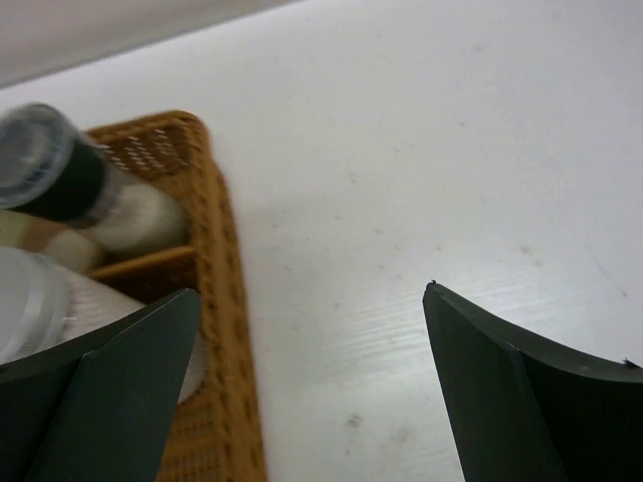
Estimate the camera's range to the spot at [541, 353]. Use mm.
It's 81 mm away.
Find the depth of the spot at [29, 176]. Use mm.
It's 202 mm away.
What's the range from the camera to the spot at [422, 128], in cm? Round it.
It's 34 cm away.
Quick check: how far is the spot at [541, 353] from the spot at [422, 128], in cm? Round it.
Somewhere around 29 cm.
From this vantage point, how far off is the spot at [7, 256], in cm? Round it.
The camera is 16 cm from the spot at [7, 256].
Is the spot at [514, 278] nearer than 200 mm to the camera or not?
no
